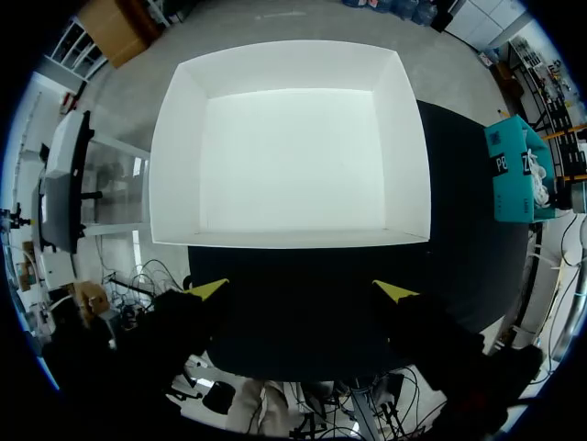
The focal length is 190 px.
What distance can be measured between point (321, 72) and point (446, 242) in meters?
0.452

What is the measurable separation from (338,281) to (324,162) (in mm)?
228

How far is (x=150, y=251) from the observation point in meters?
1.161

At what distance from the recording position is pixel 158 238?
22.0 centimetres

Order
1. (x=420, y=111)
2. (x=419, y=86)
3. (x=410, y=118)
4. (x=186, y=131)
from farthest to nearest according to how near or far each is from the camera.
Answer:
(x=419, y=86)
(x=420, y=111)
(x=186, y=131)
(x=410, y=118)

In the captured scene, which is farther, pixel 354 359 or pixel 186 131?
pixel 354 359

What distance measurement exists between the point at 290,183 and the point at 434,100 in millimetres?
1564

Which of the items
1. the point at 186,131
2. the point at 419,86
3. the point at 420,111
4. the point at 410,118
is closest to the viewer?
the point at 410,118

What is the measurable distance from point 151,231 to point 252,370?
40.9cm

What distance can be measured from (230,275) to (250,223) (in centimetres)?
11.3

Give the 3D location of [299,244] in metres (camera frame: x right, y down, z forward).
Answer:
(0.002, 0.033, 0.224)

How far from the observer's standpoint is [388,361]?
1.167 ft

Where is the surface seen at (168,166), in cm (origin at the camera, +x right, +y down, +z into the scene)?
(-20.4, -7.8, 24.9)

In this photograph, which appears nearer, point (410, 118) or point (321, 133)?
point (410, 118)

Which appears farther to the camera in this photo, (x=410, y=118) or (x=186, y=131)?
(x=186, y=131)

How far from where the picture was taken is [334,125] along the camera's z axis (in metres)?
0.345

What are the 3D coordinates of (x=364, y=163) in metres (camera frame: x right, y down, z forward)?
(0.128, -0.100, 0.346)

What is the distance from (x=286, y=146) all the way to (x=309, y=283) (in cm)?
26.3

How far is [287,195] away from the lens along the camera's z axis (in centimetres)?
35.1

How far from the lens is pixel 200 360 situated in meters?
1.133

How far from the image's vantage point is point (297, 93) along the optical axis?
345 millimetres

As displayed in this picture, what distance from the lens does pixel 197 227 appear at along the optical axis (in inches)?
13.59

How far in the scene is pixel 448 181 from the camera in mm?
345
